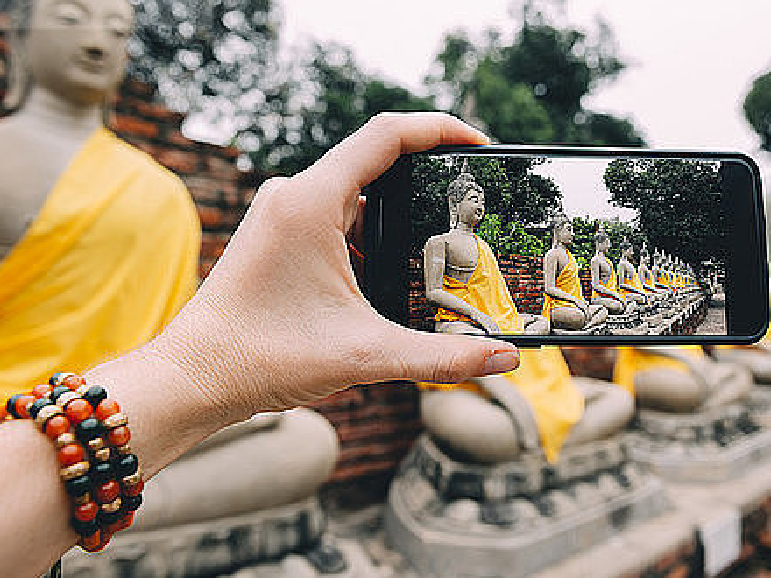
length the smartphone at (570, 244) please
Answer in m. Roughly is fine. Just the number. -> 0.17
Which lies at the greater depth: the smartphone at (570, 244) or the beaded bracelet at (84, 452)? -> smartphone
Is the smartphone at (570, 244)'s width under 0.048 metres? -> No
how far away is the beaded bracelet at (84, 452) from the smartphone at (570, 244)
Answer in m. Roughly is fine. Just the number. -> 0.19
